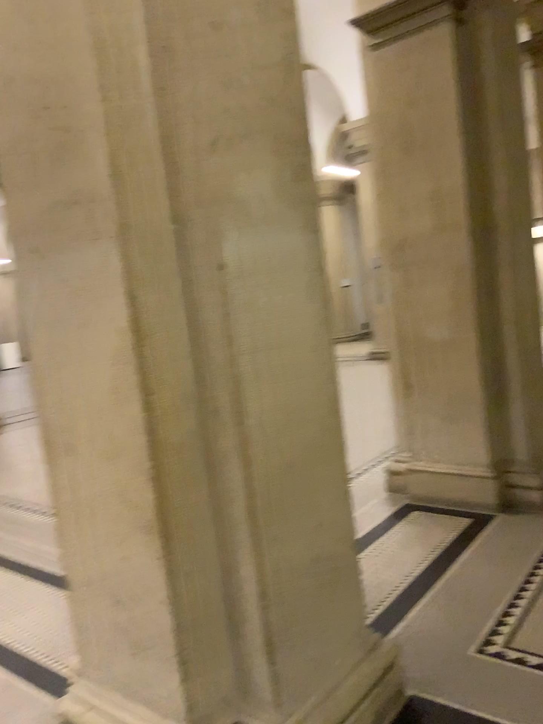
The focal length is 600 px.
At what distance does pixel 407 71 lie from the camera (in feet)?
12.3

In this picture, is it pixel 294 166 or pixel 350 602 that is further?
pixel 350 602

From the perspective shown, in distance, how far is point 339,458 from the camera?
84.3 inches

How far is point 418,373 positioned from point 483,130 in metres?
1.58

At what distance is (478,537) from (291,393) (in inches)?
82.1

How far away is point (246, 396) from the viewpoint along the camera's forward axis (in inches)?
69.2

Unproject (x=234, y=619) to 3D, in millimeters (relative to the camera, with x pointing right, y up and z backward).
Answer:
(-117, -805, -1865)

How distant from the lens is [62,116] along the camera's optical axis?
5.56ft

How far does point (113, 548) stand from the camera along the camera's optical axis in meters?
1.87

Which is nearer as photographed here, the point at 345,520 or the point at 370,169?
the point at 345,520

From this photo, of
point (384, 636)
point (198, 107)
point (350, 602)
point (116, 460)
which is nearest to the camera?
point (198, 107)

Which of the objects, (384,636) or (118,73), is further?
(384,636)

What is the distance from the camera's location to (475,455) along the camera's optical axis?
390cm

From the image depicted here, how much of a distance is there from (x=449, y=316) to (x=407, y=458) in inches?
41.1

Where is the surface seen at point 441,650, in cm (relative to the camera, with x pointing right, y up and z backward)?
(69, -119, -245)

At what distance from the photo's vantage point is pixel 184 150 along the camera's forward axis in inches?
65.2

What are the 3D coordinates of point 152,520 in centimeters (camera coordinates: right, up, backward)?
(-35, -46, -174)

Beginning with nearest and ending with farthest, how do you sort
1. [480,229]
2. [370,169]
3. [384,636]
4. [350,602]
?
[350,602] < [384,636] < [480,229] < [370,169]

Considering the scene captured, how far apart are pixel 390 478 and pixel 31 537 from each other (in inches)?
101

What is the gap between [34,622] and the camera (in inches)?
121

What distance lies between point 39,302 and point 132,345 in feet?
1.43

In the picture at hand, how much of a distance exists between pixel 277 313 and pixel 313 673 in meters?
1.18

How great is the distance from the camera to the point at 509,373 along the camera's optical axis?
383 cm
